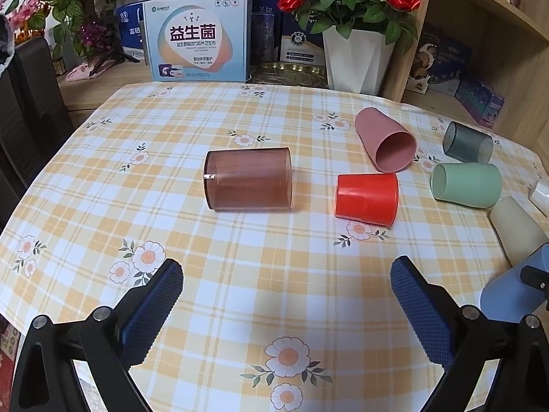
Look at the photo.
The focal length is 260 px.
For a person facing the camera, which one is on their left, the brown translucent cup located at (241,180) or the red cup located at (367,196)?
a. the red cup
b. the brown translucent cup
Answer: a
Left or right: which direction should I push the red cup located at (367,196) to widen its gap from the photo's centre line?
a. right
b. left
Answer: a
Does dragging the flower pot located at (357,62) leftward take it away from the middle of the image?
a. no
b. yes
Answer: a
